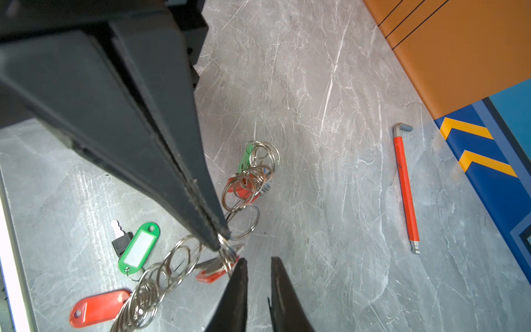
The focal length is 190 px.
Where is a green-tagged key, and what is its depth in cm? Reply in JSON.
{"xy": [138, 248], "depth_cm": 19.6}
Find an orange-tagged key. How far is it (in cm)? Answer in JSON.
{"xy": [99, 307], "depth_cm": 18.0}
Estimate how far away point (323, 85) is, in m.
0.356
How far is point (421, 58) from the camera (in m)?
0.452
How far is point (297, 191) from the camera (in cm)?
27.8
